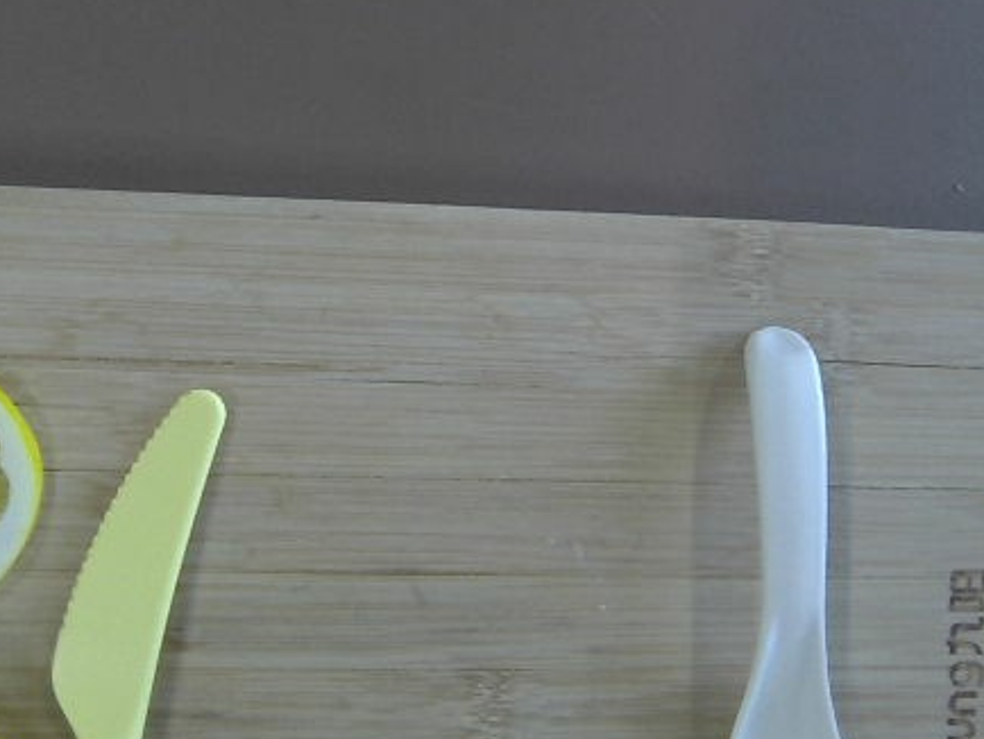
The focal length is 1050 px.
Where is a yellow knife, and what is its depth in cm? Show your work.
Pixel: (107, 653)
Opposite edges: (84, 563), (172, 586)
Size in pixels = sqrt((172 - 84)**2 + (586 - 563)**2) = 91 px
Actual size ~ 2.0 cm
Depth = focal length * actual size / size in pixels = 1050 * 2.0 / 91 = 23.1 cm
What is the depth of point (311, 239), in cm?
24.4
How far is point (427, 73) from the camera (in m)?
0.263
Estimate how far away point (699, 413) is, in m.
0.255
